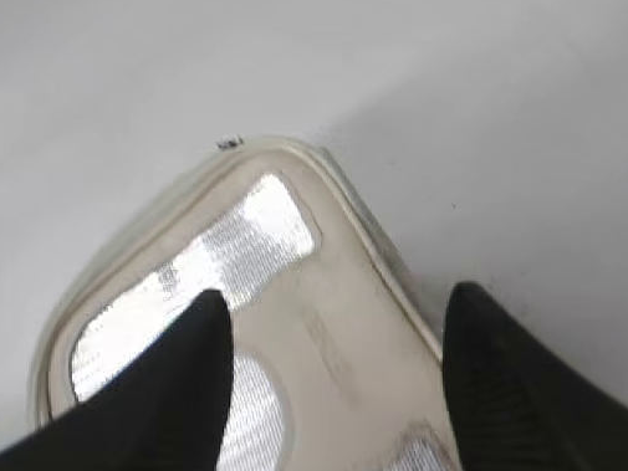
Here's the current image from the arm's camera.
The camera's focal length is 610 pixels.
How much distance separates the camera from the spot at pixel (96, 6)?
A. 92 centimetres
B. 181 centimetres
C. 46 centimetres
Answer:
C. 46 centimetres
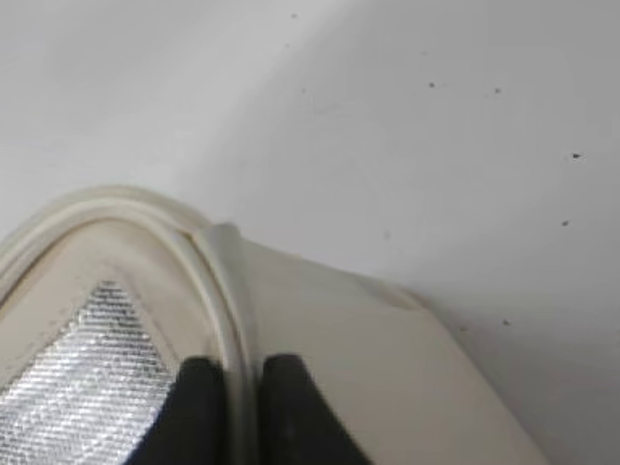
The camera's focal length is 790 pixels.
How much distance separates the camera from the spot at pixel (368, 92)?
A. 22 centimetres
B. 12 centimetres
Answer:
A. 22 centimetres
